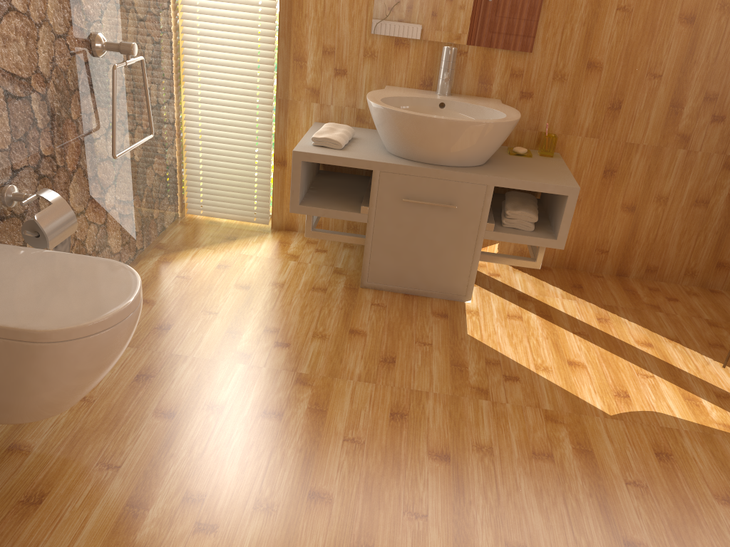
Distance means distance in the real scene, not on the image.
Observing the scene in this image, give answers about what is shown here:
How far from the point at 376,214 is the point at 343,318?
0.45m

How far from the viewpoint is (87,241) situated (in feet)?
7.47

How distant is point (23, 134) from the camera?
1.82m

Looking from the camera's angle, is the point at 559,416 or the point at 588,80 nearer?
the point at 559,416

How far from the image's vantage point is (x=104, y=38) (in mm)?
2141

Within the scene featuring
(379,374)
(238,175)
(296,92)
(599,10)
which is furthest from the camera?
(238,175)

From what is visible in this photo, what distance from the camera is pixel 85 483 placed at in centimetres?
164

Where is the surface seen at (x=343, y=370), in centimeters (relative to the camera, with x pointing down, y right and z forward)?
(34, -8, 220)

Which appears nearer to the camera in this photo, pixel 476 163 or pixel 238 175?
pixel 476 163

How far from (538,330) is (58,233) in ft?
5.89

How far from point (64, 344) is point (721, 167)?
2.76 metres

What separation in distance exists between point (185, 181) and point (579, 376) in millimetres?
2076

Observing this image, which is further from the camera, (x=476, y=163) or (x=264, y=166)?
(x=264, y=166)

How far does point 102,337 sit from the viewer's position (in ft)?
4.70

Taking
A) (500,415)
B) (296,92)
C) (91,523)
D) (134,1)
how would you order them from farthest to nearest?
1. (296,92)
2. (134,1)
3. (500,415)
4. (91,523)

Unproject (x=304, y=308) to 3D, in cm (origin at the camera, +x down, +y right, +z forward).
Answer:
(14, -24, 255)

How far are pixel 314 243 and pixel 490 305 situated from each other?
0.92 m

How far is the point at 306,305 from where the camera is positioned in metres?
2.57

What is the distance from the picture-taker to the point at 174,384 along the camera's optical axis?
6.68 ft

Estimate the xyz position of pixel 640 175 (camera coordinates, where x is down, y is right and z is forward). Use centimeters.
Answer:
(-45, 126, 290)

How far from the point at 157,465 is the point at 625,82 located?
2384 mm

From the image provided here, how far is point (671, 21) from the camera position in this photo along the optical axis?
2.60m

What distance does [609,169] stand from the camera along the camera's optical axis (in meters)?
2.90
